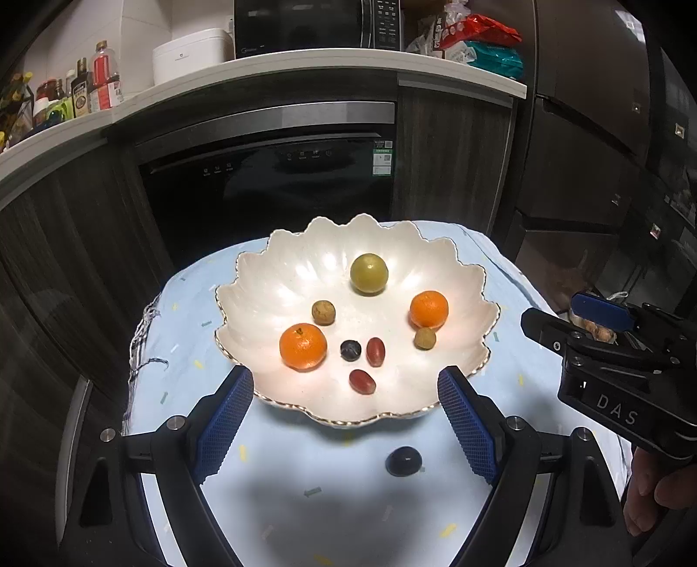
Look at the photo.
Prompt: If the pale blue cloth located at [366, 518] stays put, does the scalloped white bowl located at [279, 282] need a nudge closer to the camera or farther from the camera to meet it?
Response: closer

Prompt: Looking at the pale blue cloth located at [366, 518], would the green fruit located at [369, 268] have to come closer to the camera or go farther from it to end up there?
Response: closer

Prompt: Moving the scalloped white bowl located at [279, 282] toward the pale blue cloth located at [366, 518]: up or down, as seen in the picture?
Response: down

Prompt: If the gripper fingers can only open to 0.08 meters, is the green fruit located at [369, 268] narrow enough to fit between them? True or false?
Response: true

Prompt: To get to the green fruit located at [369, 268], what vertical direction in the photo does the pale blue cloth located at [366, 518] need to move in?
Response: up

